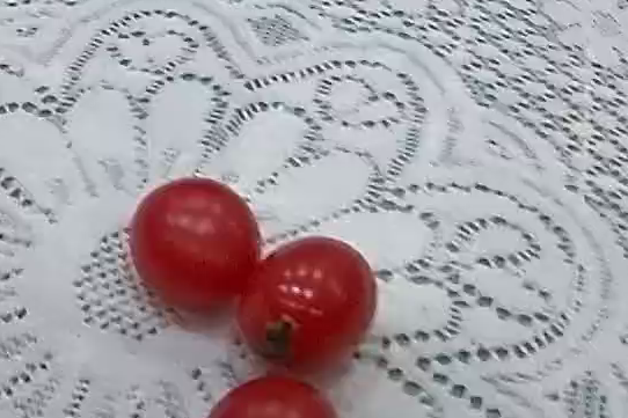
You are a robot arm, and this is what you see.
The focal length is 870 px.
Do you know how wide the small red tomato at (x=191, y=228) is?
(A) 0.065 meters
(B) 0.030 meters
(B)
